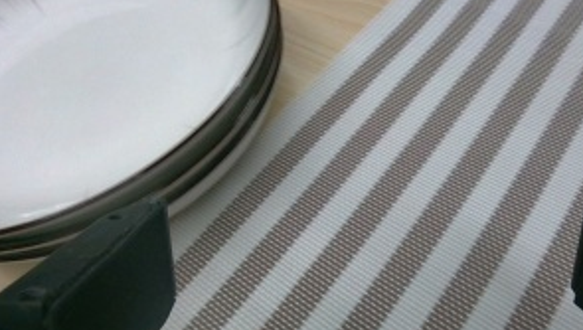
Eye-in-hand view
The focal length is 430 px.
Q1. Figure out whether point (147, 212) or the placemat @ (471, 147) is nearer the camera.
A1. The closer one is point (147, 212).

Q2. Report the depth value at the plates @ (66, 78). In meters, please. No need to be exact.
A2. It's 0.23 m away.

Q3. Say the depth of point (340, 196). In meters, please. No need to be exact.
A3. Roughly 0.18 m.

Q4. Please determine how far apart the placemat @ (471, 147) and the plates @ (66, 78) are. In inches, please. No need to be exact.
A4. Roughly 8 in.

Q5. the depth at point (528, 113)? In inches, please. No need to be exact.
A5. About 7 in from the camera.

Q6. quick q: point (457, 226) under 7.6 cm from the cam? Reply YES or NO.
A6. NO

